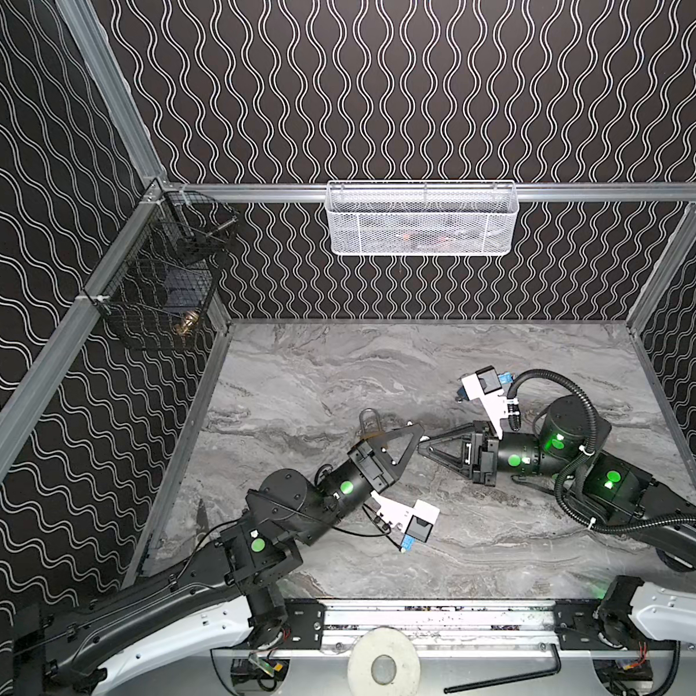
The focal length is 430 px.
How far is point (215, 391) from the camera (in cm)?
108.4
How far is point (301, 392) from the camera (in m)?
1.084
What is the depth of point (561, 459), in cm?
52.2
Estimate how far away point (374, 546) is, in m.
0.850
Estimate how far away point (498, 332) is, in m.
1.217
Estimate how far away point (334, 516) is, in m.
0.534
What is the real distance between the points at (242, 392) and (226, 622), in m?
0.574
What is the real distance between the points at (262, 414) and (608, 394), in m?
0.851
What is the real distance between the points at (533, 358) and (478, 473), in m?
0.673
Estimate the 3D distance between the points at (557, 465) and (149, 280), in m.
0.899
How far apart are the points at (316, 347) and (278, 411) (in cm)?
21.5
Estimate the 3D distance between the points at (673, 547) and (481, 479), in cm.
22.2
